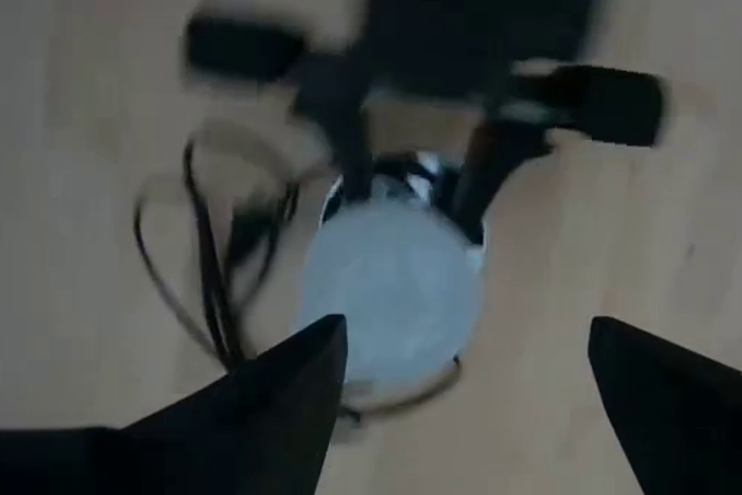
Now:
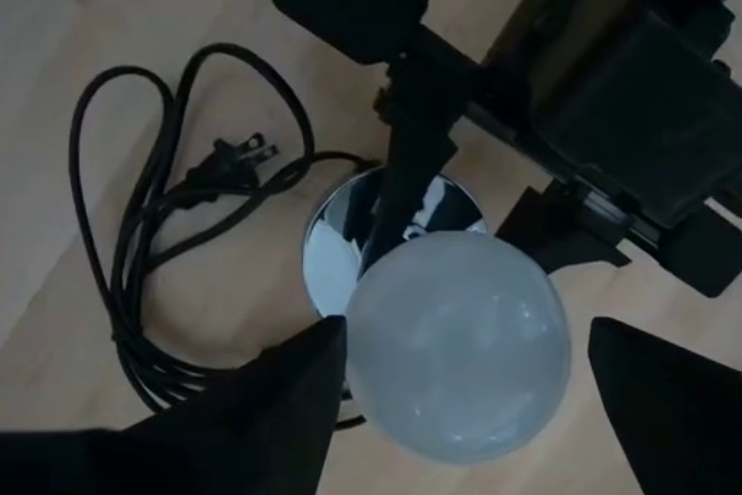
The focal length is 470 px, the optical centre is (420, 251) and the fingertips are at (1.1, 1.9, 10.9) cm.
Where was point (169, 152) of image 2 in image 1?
[207, 229]
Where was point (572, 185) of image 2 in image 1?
[492, 107]
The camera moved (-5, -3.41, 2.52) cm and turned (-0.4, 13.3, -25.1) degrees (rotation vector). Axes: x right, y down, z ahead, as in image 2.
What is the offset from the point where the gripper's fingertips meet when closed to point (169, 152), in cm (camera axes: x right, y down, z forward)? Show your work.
Same point in image 1: (207, 229)
Lens distortion: small
Corrected for the turn = (207, 229) rotated by (0.4, -13.3, 25.1) degrees = (97, 96)
Parallax in x = 97 - 169 = -72 px
Pixels from centre = 97 - 420 = -323 px
Depth = (focal length * move right - pixels from centre * move ahead) / parallax = (470 * (-5) - (-323) * 2.52) / (-72) = (-2350 - (-813.96)) / (-72) = -1536.04 / (-72) = 21.3 cm
Right of the camera ≈ -11.5 cm
Down from the camera ≈ -4.6 cm
Offset = (right, down, depth) - fingertips = (-11.5, -4.6, 21.3) - (1.1, 1.9, 10.9) = (-12.6, -6.5, 10.4) cm
Between the fingers? no
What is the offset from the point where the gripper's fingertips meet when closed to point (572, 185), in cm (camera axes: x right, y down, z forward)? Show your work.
Same point in image 1: (492, 107)
Lens distortion: small
Corrected for the turn = (492, 107) rotated by (0.4, -13.3, 25.1) degrees = (440, 127)
Parallax in x = 440 - 572 = -132 px
Pixels from centre = 440 - 420 = 20 px
Depth = (focal length * move right - pixels from centre * move ahead) / parallax = (470 * (-5) - 20 * 2.52) / (-132) = (-2350 - 50.4) / (-132) = -2400.4 / (-132) = 18.2 cm
Right of the camera = (x - centre x) * depth / focal length = (572 - 420) * 18.2 / 470 = 5.9 cm
Down from the camera = (y - centre y) * depth / focal length = (185 - 251) * 18.2 / 470 = -2.6 cm
Offset = (right, down, depth) - fingertips = (5.9, -2.6, 18.2) - (1.1, 1.9, 10.9) = (4.8, -4.5, 7.3) cm
Between the fingers? no
